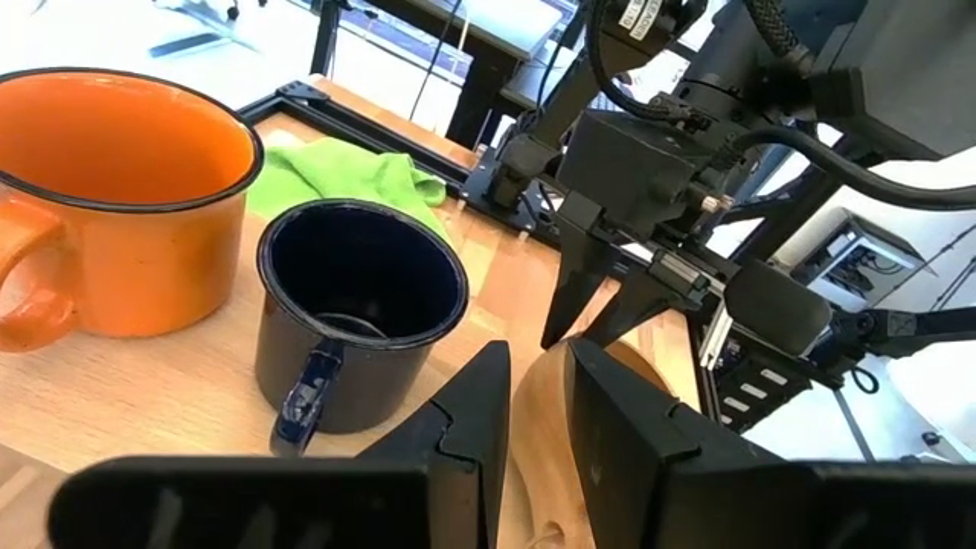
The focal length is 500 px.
Input: Tell me the move, in the camera's own directions (left/right, up/down, forward/back), that brings the stubby handle at (35, 325) to where the navy mug at (363, 279) is. Report lengths in m. Count right and down and forward as positive.
Output: (+0.124, -0.020, +0.088)
Input: Is the navy mug under 0.2 m across? True or false?
Output: true
